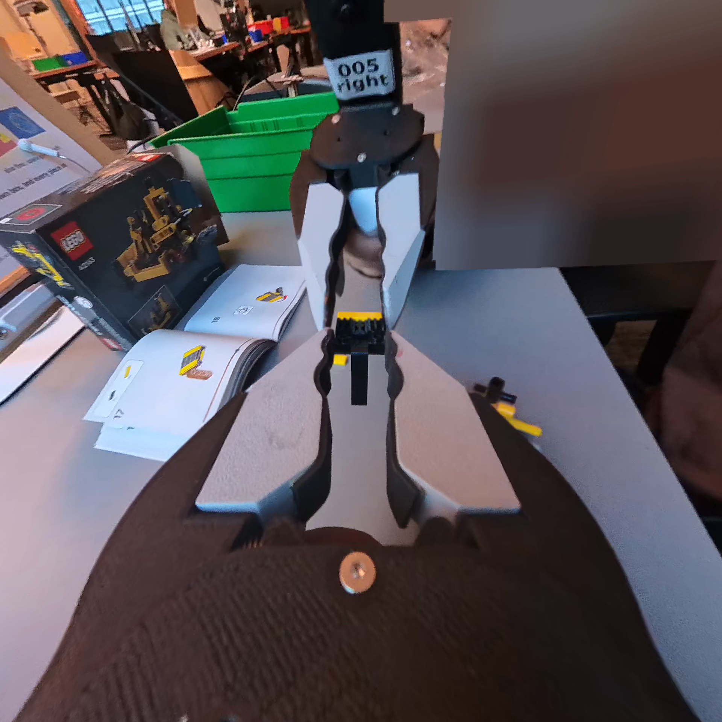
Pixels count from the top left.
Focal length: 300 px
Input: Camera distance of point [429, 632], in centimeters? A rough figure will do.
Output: ~4 centimeters
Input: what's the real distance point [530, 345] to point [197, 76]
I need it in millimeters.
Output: ~3884 millimeters
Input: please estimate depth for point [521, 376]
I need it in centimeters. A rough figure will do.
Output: ~22 centimeters
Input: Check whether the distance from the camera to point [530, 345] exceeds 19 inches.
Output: no
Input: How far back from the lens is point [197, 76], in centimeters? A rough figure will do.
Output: ~271 centimeters
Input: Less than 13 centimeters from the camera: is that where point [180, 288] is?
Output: no
